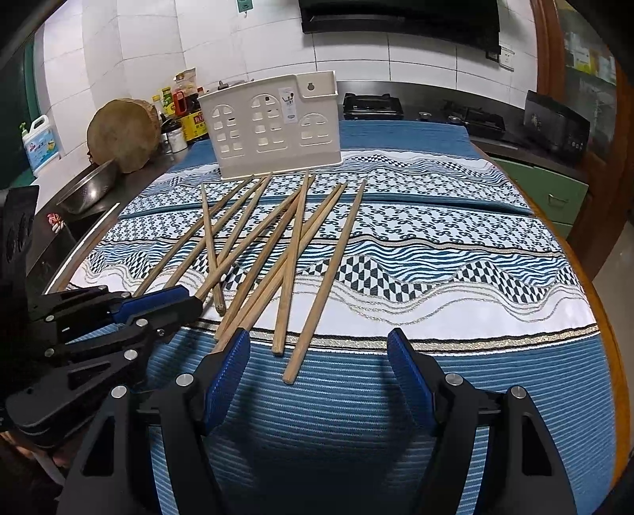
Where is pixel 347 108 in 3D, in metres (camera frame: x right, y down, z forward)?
(0.112, -0.578, 0.732)

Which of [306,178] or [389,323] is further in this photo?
[306,178]

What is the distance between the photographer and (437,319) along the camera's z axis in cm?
15.3

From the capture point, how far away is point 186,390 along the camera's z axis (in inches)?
2.50

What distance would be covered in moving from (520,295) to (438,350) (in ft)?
0.325

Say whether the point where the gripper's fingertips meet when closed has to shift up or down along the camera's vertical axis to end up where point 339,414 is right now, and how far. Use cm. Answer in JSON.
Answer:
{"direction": "down", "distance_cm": 4.6}

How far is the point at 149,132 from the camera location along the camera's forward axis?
0.562 m

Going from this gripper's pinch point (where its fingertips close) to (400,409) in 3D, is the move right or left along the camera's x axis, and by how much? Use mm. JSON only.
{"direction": "right", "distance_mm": 47}

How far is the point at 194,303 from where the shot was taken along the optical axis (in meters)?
0.149

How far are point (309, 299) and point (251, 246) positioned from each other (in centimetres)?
8.7

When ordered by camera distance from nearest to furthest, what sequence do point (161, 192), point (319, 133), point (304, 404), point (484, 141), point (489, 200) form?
point (304, 404) → point (489, 200) → point (319, 133) → point (161, 192) → point (484, 141)

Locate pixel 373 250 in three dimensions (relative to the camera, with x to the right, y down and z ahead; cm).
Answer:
(4.9, -1.6, 20.5)

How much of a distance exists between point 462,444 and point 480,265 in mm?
180

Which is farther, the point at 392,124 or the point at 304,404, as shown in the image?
the point at 392,124

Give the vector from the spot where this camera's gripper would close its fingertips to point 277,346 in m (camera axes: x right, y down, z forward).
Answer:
(-0.026, 0.012, 0.020)

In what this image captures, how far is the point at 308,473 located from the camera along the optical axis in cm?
9.8

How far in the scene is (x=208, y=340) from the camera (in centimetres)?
16.3

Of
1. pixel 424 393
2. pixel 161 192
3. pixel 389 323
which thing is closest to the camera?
pixel 424 393

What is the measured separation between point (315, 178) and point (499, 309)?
264 mm

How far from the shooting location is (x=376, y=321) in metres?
0.160

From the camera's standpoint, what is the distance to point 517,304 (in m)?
0.147

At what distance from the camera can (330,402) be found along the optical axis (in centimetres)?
12.7

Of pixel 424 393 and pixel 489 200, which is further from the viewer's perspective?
pixel 489 200

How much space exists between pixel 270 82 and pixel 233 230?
197 mm

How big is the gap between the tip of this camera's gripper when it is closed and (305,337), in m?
0.027

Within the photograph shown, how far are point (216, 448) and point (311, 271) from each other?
0.150 meters

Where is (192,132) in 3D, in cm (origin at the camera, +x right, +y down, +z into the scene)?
(-44.9, -49.8, 70.3)
